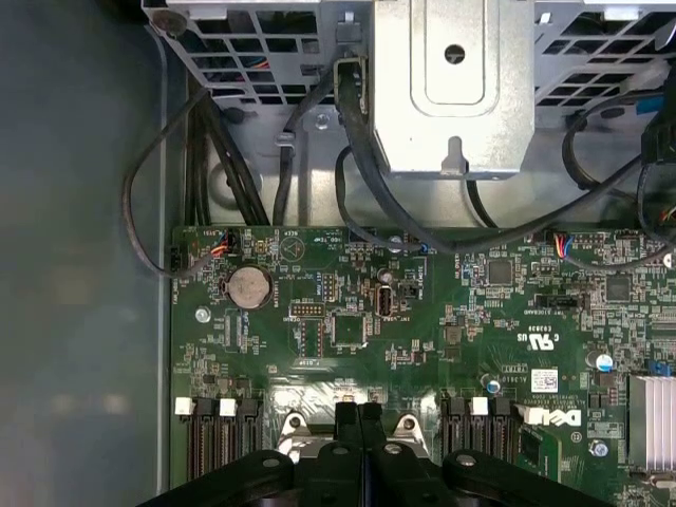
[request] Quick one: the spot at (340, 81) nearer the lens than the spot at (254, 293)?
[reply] yes
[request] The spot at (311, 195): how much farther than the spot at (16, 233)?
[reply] 11.2cm
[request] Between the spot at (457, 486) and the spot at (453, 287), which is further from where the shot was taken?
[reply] the spot at (453, 287)
